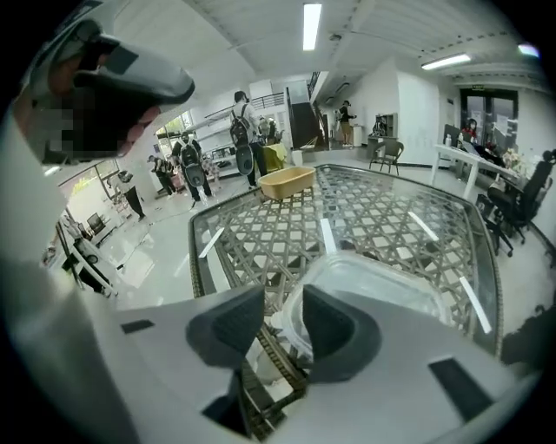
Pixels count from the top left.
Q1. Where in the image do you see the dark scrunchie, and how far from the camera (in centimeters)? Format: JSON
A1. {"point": null, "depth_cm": null}

